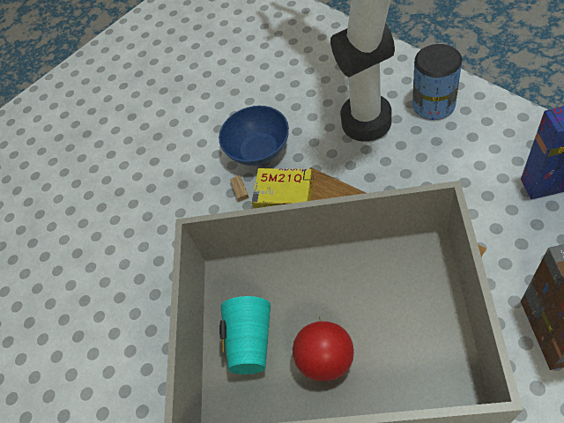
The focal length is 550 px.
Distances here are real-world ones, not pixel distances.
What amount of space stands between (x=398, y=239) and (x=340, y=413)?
0.274 metres

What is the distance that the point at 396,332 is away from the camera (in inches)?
30.45

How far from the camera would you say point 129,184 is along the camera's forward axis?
0.998m

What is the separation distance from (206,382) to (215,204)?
300 millimetres

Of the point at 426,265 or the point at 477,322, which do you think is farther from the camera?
the point at 426,265

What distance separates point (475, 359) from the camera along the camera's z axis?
737mm

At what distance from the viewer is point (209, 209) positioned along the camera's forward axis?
94.0cm

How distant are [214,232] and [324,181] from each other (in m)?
0.223

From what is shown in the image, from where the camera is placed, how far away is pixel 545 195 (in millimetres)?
844

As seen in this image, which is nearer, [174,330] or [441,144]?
[174,330]

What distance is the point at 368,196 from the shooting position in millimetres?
760

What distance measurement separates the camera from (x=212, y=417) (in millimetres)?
755

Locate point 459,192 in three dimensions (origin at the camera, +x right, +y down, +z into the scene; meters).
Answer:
(0.238, -0.025, 0.739)

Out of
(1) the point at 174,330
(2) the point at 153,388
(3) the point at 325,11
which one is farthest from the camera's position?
(3) the point at 325,11

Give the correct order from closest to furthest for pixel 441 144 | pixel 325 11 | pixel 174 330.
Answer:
pixel 174 330, pixel 441 144, pixel 325 11

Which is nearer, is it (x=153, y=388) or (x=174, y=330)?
(x=174, y=330)

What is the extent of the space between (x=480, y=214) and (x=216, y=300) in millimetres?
427

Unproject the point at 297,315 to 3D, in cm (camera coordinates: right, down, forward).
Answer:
(2.3, 15.3, 81.1)

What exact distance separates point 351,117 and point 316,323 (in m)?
0.387

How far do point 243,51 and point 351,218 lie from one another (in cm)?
50.6

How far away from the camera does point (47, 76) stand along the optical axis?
119.4cm

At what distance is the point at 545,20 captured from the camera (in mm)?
2239

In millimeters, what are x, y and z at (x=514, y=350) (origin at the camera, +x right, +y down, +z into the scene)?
(310, 185, 738)
